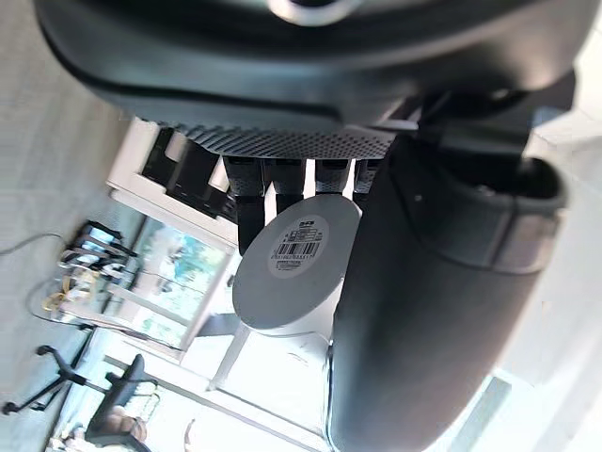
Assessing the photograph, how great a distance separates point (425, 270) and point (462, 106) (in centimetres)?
2.8

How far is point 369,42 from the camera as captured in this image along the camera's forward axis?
0.039 metres

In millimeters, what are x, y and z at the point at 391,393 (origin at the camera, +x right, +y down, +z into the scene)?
(17, 34, 62)

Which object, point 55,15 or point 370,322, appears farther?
point 370,322

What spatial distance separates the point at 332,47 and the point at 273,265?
95mm

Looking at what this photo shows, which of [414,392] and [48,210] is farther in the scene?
[48,210]

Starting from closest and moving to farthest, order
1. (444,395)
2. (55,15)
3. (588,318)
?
(55,15) < (444,395) < (588,318)

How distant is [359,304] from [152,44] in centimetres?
5.9

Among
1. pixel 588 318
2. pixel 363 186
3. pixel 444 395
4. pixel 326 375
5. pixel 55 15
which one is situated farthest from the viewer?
pixel 588 318

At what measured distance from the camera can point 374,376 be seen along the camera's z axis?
0.062 m

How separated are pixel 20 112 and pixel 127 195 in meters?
0.683

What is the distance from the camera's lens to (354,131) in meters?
0.076

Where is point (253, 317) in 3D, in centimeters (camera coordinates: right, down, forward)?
(-2.5, 3.2, 11.2)

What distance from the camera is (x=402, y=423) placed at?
0.213 feet

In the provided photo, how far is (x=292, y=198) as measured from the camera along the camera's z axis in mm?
155

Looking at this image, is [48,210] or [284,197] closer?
[284,197]

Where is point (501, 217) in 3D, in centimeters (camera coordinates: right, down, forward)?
(2.9, -0.3, 4.4)

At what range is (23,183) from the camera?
3.243 feet

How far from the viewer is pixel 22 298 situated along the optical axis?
1255mm

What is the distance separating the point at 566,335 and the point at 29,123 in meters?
2.120

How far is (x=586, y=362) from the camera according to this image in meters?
1.103

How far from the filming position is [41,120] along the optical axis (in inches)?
37.16

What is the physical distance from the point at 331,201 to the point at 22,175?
135.9 cm
